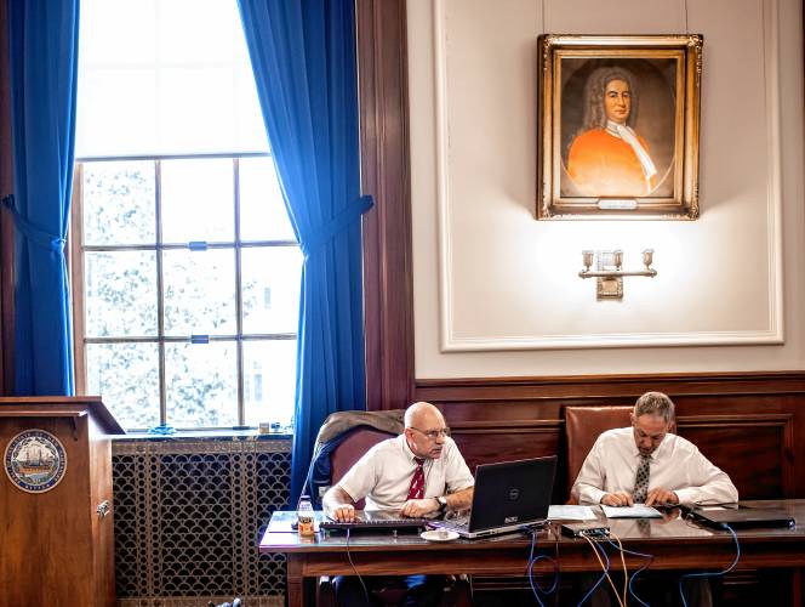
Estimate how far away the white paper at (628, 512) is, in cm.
385.1
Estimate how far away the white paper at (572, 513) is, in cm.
384.4
